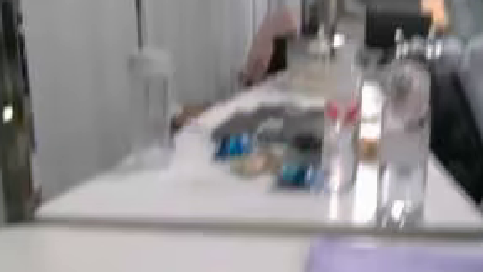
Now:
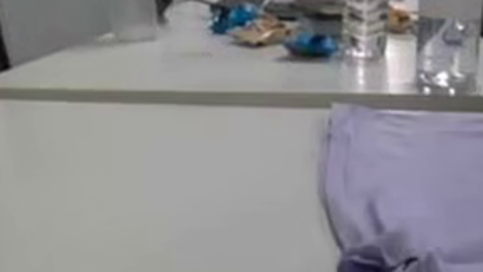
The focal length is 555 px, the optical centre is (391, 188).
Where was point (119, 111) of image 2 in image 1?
[149, 239]
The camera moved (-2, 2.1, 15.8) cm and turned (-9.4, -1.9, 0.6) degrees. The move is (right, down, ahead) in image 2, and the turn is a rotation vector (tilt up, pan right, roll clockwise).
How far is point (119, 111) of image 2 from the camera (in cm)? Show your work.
Same point in image 1: (149, 239)
Lens distortion: small
Without the rotation = (149, 239) rotated by (9.4, 1.9, -0.6) degrees = (171, 150)
Shift in x = 171 - 119 = 52 px
Pixels from centre = 171 - 391 = -220 px
Depth = (focal length * move right - pixels from centre * move ahead) / shift = (555 * (-2) - (-220) * 15.8) / 52 = (-1110 - (-3476)) / 52 = 2366 / 52 = 45.5 cm
